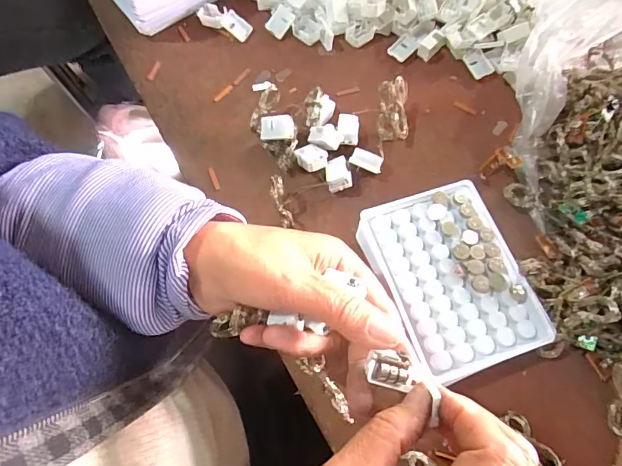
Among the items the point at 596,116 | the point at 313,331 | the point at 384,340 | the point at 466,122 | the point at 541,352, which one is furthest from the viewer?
the point at 466,122

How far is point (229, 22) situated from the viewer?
42.0 centimetres

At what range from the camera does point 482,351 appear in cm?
29.1

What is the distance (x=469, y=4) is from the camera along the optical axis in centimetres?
42.1

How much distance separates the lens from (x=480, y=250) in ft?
1.023

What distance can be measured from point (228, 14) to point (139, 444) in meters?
0.384

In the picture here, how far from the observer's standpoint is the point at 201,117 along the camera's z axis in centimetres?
38.3

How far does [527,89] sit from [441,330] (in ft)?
0.766

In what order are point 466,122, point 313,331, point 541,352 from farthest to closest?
point 466,122
point 541,352
point 313,331

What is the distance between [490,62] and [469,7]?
0.059 metres

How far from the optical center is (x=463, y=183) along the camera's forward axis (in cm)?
33.6

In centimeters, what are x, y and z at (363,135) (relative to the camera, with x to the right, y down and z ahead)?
(4.8, -8.9, 38.8)

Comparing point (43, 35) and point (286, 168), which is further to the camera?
point (43, 35)

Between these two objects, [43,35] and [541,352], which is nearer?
[541,352]

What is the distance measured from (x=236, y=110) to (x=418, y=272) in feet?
0.719

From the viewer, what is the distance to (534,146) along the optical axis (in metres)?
0.366

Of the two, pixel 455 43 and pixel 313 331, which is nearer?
pixel 313 331

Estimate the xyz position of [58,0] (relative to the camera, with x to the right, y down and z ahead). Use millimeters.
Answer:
(-405, -374, 671)

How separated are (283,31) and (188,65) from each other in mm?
100

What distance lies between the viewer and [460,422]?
0.188 metres

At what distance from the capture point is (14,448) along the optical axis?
19.4 cm

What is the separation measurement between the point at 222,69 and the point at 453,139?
226mm

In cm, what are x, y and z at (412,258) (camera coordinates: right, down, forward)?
(7.5, 1.9, 31.3)
